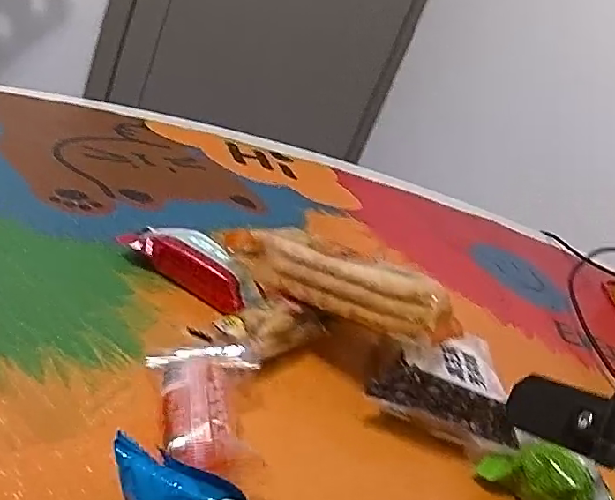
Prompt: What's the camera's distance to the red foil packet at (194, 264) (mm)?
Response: 284

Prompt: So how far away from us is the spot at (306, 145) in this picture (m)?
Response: 2.033

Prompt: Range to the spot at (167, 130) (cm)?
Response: 46.8

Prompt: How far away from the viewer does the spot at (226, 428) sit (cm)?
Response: 19.3

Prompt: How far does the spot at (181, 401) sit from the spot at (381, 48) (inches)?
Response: 73.9

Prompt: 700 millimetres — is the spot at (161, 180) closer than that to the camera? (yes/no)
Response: yes

